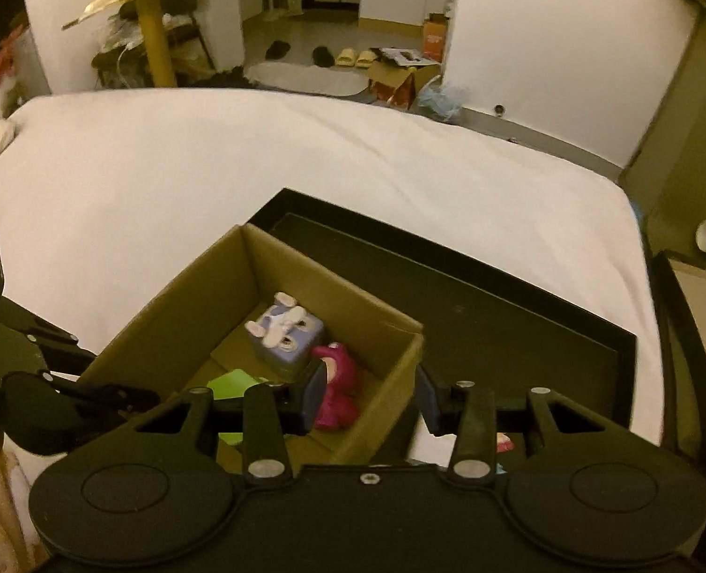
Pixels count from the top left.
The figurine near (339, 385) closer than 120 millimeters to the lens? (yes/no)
no
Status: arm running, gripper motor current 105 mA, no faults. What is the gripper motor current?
The gripper motor current is 105 mA.
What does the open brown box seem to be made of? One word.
Cardboard
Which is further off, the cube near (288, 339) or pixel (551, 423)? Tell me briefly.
That's the cube near (288, 339).
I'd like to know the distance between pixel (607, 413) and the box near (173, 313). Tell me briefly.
392 millimeters
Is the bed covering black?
No, the bed covering is white.
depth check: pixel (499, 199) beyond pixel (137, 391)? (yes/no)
yes
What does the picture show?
A black gripper is held over an open brown box with small colourful toys in it, next to a black tray on a white-covered surface.
